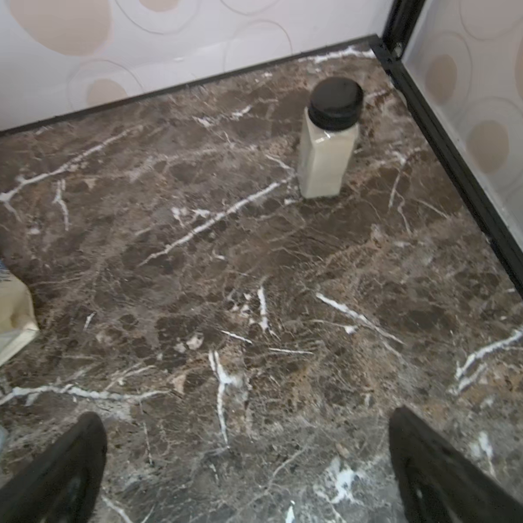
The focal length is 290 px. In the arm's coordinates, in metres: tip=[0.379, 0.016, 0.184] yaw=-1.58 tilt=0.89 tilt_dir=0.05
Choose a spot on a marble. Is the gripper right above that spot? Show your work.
Marble: at (248, 317)
Going straight down, the gripper lands at: (262, 411)
Error right in the picture ≈ -0.012 m
Error up in the picture ≈ 0.076 m
Picture right, in the arm's axes = (cos(yaw), sin(yaw)) = (cos(-1.58), sin(-1.58)) = (-0.009, -1.000)
Picture up, in the arm's axes = (-sin(yaw), cos(yaw)) = (1.000, -0.009)
Move = error right × picture right + error up × picture up = -0.012 × (-0.009, -1.000) + 0.076 × (1.000, -0.009) = (0.076, 0.011) m
Goal = tip + move = (0.379, 0.016) + (0.076, 0.011) = (0.455, 0.027) m
Length of the move = √(0.076² + 0.011²) = 0.077 m
Lined up (within 0.02 m)? 0.077 ≥ 0.02, so no
